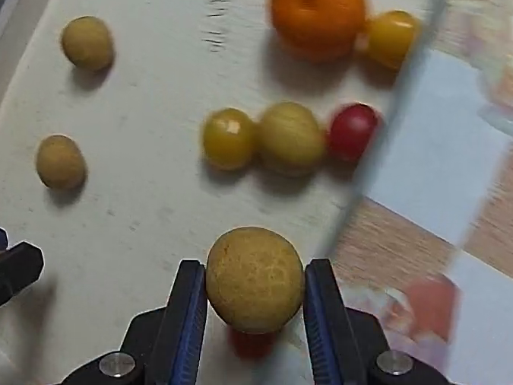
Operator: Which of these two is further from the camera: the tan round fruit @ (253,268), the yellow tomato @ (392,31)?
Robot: the yellow tomato
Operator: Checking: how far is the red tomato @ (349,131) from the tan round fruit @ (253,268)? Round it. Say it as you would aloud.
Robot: seven centimetres
